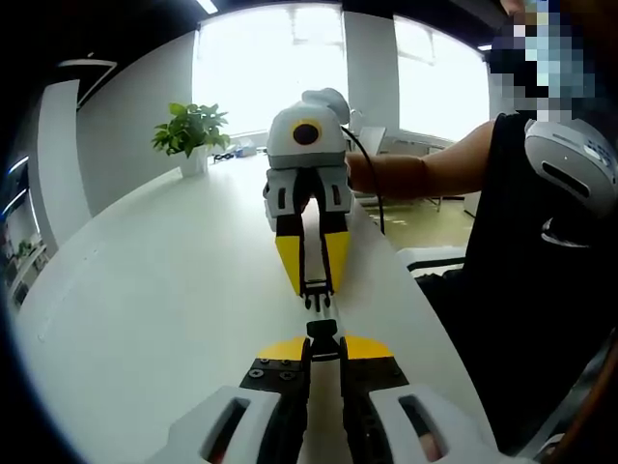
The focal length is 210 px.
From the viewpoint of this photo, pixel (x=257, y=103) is 1746 mm away.
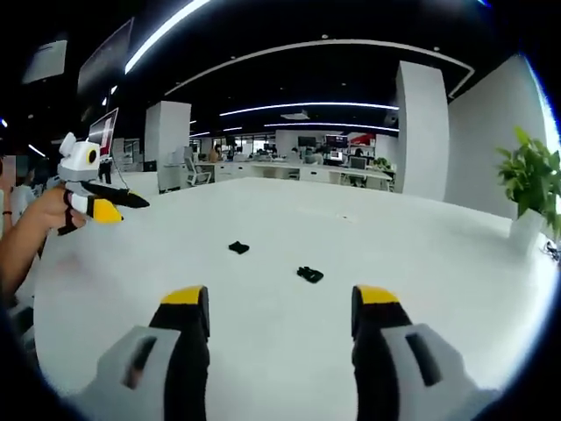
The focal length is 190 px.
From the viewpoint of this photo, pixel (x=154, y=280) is 180 mm away.
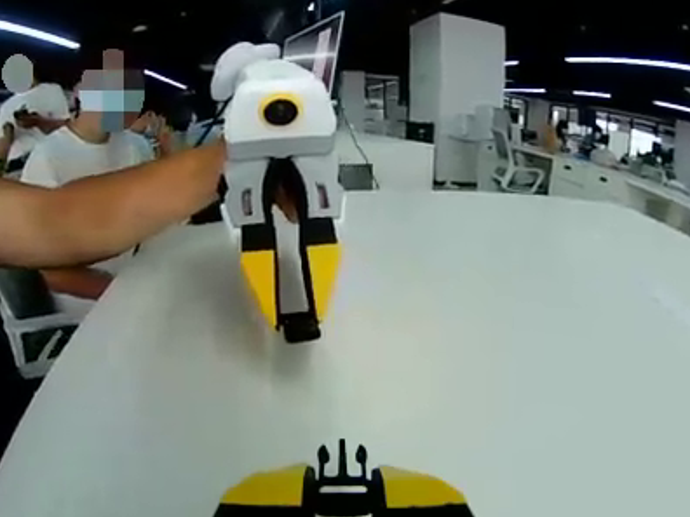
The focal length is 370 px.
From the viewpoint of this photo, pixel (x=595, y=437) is 143 mm away.
